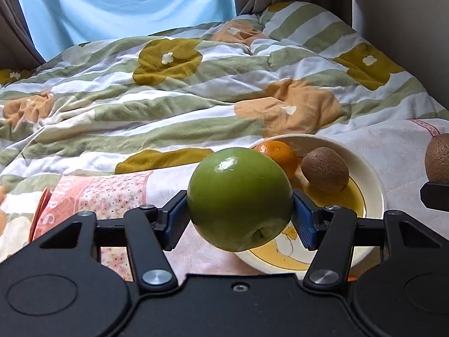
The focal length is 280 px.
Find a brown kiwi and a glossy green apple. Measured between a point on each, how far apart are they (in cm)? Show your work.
Brown kiwi: at (325, 168), depth ≈ 32.2 cm
Glossy green apple: at (239, 199), depth ≈ 11.6 cm
Gap in the image plane ≈ 10.1 cm
Depth gap = 32.2 - 11.6 = 20.6 cm
Straight-line distance = √(gap in the image plane² + depth gap²) = √(10.1² + 20.6²) = 22.9 cm
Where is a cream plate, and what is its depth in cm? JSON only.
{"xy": [372, 172], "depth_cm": 32.2}
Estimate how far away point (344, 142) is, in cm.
41.4
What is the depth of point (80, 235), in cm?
7.7
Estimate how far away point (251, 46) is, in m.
1.038
